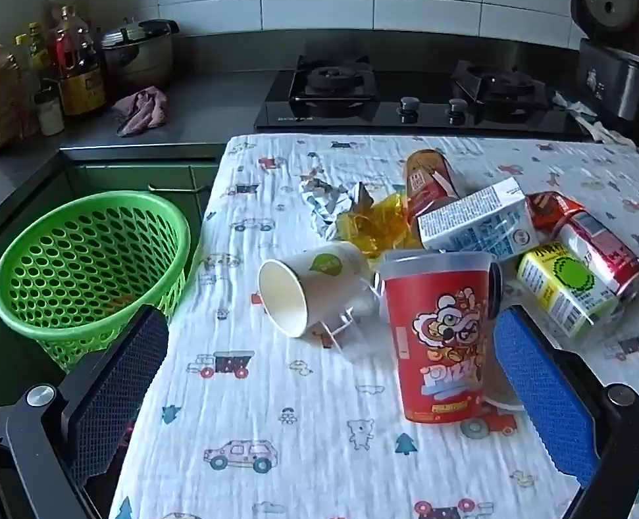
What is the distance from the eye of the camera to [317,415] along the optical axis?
0.993 feet

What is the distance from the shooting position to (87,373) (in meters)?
0.078

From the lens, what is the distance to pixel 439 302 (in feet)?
0.834

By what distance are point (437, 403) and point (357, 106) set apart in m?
0.721

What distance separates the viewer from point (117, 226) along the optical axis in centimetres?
54.9

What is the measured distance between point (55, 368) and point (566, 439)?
3.051ft

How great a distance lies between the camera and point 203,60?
1.078 meters

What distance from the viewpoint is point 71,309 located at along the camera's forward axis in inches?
21.36

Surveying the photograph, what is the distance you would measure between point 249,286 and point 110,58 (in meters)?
0.858

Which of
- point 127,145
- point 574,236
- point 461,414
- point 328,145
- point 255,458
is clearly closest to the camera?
point 461,414

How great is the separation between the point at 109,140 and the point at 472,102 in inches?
32.76

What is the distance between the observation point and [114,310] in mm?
607

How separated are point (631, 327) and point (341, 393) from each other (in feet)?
1.004

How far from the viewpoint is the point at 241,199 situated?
1.766ft

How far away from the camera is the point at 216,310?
1.264 feet

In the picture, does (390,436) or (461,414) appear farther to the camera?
(390,436)

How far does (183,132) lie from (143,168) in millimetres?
111

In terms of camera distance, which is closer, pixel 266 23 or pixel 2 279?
pixel 2 279

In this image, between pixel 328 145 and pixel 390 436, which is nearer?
pixel 390 436

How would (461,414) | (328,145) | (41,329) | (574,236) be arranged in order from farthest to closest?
1. (328,145)
2. (574,236)
3. (41,329)
4. (461,414)

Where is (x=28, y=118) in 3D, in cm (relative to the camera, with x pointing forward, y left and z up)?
(69.1, 65.3, 28.2)

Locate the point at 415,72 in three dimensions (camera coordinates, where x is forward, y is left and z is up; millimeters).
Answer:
(1072, -283, 542)

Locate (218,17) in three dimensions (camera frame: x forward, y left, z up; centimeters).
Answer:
(101.3, 30.6, 69.9)
